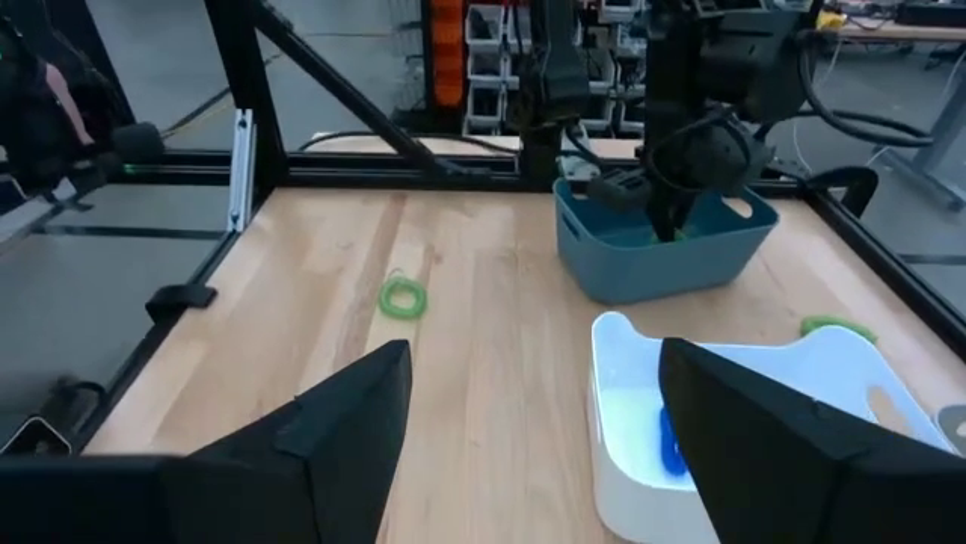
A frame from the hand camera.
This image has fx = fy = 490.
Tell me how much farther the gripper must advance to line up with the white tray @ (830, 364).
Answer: about 218 mm
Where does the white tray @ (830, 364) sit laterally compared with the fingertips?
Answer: 247 mm to the right
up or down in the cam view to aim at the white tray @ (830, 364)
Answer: down
